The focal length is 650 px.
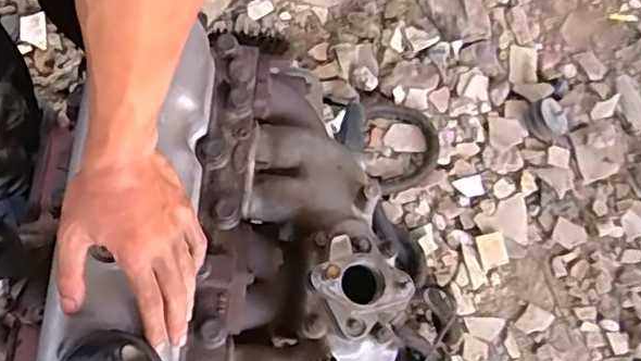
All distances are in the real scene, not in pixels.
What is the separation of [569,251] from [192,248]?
0.97m

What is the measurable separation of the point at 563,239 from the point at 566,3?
0.54m

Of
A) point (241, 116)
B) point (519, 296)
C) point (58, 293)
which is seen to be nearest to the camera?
point (58, 293)

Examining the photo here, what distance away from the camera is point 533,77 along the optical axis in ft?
4.71

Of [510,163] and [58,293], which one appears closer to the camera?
[58,293]

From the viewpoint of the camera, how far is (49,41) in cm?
125.9

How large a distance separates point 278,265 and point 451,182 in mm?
734

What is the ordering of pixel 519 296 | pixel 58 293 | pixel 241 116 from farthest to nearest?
pixel 519 296, pixel 241 116, pixel 58 293

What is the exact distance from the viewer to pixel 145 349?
456mm

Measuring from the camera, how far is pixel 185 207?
50.0 centimetres

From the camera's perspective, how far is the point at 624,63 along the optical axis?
1.49 m

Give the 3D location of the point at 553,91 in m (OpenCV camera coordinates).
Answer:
(0.453, -0.175, 1.426)

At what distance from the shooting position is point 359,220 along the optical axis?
630 millimetres

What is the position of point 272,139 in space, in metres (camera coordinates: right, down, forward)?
(-0.051, -0.040, 0.652)

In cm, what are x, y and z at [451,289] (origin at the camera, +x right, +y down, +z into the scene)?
(22.6, 19.9, 122.5)

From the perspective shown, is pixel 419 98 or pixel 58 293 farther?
pixel 419 98

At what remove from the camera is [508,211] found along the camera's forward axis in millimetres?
1311

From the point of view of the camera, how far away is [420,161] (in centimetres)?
131.0

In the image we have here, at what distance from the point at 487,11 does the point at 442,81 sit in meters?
0.19

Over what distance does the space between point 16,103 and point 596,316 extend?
104.6 cm

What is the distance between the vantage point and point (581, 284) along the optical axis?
1281mm

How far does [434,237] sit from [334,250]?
28.16 inches
